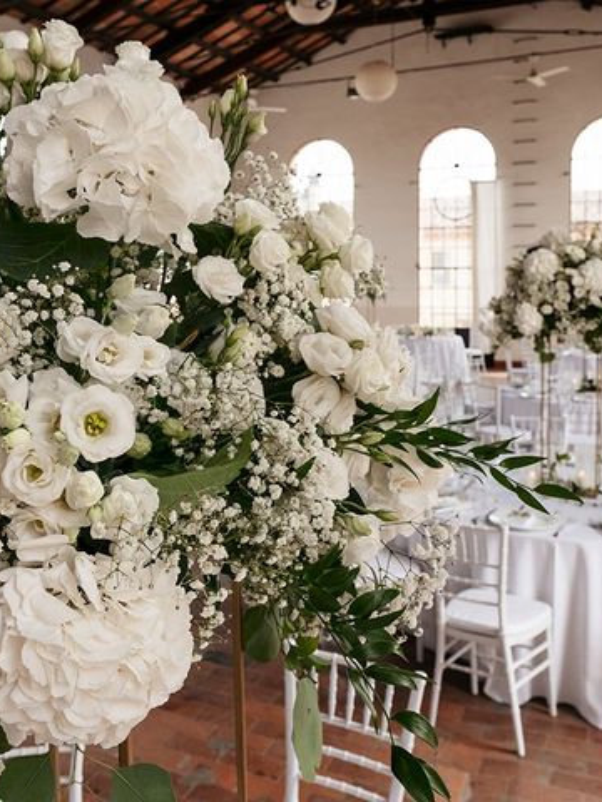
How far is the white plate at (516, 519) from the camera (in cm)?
425.0
